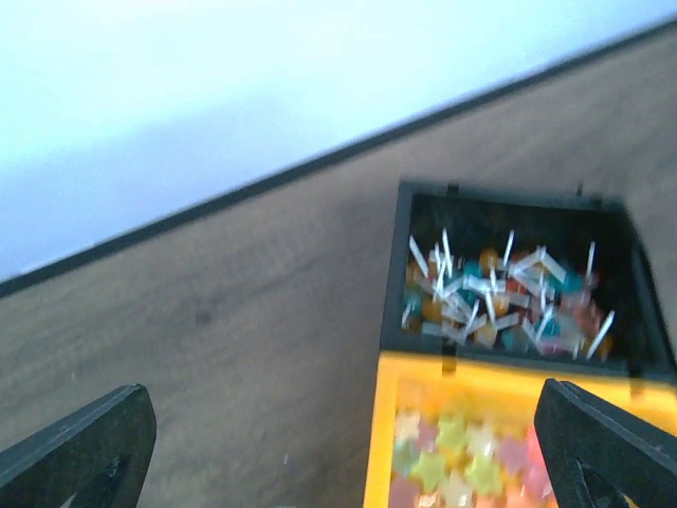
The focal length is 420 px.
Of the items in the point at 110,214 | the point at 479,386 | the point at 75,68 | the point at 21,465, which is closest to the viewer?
the point at 21,465

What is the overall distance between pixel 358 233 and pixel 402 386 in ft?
0.526

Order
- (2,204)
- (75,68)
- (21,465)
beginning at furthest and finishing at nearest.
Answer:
(2,204)
(75,68)
(21,465)

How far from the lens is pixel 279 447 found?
26.2cm

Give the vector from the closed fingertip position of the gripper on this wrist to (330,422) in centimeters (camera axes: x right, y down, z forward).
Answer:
(-0.9, 7.3, 17.4)

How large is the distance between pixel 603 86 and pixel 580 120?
6.6 centimetres

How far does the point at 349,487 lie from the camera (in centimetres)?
24.8

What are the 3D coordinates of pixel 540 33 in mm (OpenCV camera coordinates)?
(213, -242, 442)

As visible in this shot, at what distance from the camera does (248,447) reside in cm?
26.3

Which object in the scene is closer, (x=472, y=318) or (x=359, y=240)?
(x=472, y=318)

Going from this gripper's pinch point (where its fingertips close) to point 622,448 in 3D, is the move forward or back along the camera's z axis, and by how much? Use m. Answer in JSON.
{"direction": "back", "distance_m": 0.029}

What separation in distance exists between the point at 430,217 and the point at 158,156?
0.732ft

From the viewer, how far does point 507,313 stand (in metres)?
0.286

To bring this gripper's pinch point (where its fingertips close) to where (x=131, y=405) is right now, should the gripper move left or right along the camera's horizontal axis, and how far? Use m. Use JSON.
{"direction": "left", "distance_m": 0.045}

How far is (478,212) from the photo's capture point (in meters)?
0.280

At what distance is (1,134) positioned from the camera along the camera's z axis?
10.65 inches

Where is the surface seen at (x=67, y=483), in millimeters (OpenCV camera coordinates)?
(-45, 37, 67)

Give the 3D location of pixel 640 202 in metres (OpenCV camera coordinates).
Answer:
(0.257, -0.047, 0.354)

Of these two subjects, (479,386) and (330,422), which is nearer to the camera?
(479,386)

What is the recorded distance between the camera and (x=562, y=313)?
28.5 centimetres

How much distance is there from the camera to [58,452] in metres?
0.065

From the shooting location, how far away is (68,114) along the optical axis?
0.280 metres

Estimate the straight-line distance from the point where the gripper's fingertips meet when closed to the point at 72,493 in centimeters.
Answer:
5.3

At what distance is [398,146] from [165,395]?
0.295m

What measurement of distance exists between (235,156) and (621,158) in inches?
14.09

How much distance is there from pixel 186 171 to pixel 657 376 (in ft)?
1.169

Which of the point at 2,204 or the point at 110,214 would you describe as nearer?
the point at 2,204
